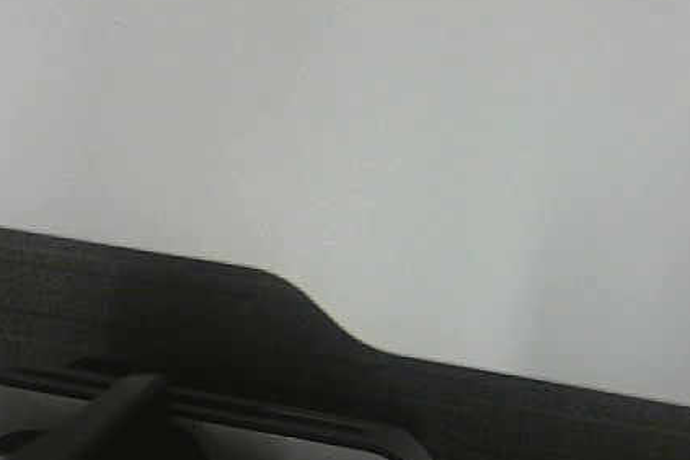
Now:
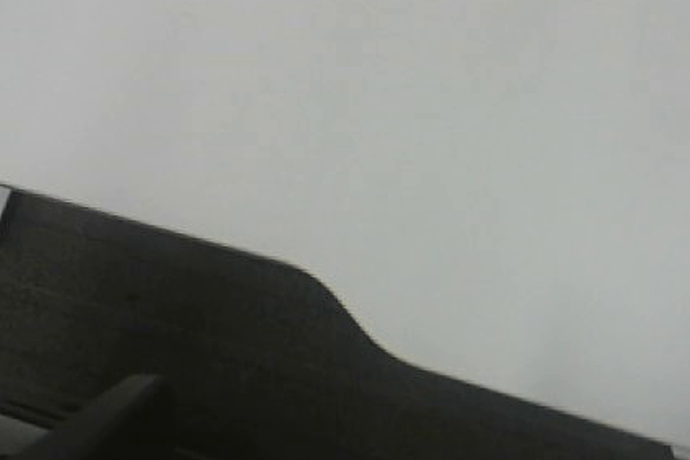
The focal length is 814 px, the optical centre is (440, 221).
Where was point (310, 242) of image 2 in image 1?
[275, 245]
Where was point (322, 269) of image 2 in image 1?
[291, 271]
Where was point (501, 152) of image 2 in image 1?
[454, 132]
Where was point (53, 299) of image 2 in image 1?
[43, 253]
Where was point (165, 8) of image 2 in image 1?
[87, 17]
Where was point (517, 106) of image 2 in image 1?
[465, 82]
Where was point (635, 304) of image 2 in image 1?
[602, 271]
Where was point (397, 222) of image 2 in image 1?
[358, 216]
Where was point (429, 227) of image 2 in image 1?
[391, 217]
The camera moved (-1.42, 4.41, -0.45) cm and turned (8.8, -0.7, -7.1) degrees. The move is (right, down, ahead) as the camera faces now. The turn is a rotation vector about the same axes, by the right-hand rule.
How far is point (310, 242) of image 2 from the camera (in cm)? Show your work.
Match in image 1: (275, 245)
Lens distortion: small
Corrected for the turn = (275, 245) rotated by (-8.8, 0.7, 7.1) degrees = (273, 351)
Shift in y = 351 - 242 = 109 px
Pixels from centre = 351 - 221 = 130 px
Depth = (focal length * move down - pixels from centre * move ahead) / shift = (814 * 4.41 - 130 * (-0.45)) / 109 = (3589.74 - (-58.5)) / 109 = 3648.24 / 109 = 33.5 cm
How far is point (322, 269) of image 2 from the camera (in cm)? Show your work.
Match in image 1: (291, 271)
Lens distortion: small
Corrected for the turn = (291, 271) rotated by (-8.8, 0.7, 7.1) degrees = (285, 379)
Shift in y = 379 - 269 = 110 px
Pixels from centre = 379 - 221 = 158 px
Depth = (focal length * move down - pixels from centre * move ahead) / shift = (814 * 4.41 - 158 * (-0.45)) / 110 = (3589.74 - (-71.1)) / 110 = 3660.84 / 110 = 33.3 cm
